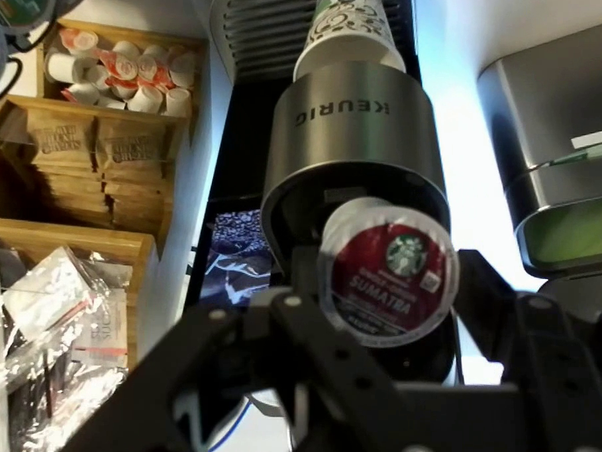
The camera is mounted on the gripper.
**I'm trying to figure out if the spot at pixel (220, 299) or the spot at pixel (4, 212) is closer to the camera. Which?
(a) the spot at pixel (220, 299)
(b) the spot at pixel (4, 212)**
(a)

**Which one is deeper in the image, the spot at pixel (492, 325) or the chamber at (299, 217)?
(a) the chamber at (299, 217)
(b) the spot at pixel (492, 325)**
(a)

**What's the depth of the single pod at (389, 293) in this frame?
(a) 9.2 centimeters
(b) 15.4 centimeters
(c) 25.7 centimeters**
(b)

